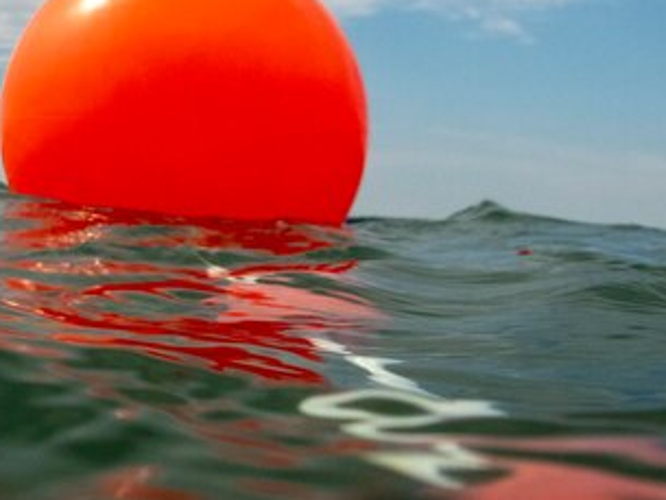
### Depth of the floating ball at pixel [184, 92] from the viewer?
1176 mm

